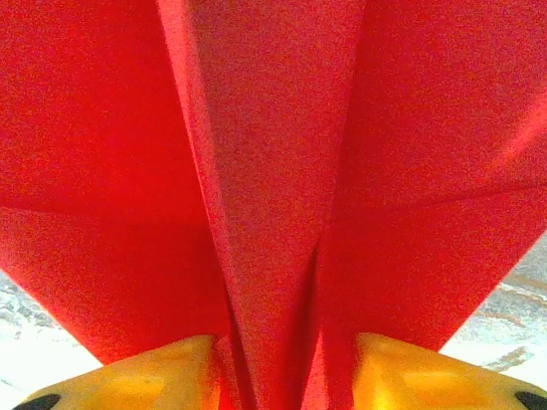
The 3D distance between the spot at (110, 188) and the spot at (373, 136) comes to 6 centimeters.
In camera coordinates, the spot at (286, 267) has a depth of 8 centimeters.
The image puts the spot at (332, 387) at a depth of 8 centimeters.
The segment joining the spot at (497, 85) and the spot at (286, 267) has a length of 5 centimeters.
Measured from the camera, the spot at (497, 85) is 7 centimeters away.
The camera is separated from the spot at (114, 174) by 8 centimeters.
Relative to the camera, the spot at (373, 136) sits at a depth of 8 centimeters.
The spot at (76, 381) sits 7 centimeters from the camera.
